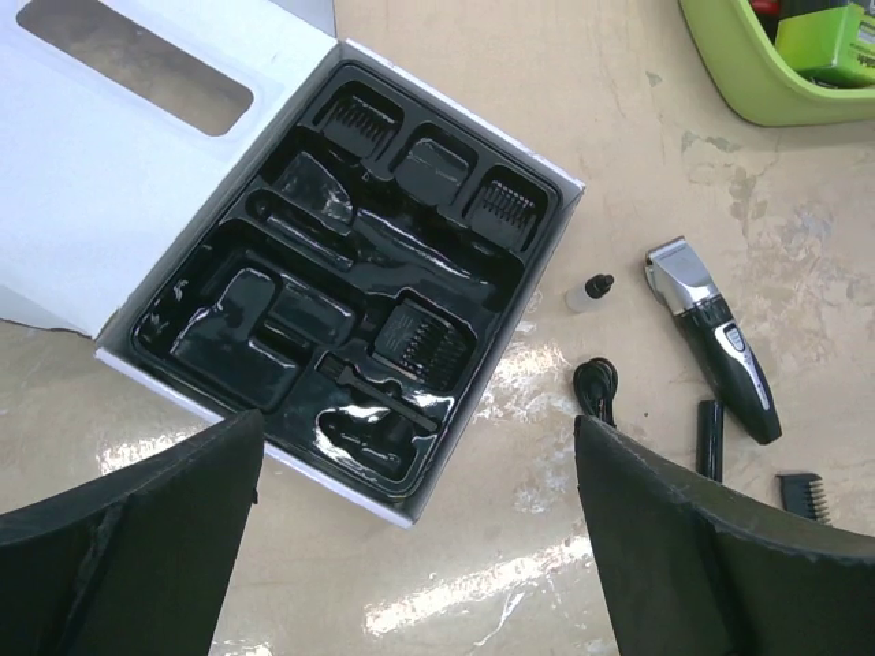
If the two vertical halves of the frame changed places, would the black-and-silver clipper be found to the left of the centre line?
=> yes
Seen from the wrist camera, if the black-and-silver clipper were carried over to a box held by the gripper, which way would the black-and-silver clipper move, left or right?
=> left
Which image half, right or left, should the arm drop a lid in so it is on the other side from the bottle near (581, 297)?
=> left
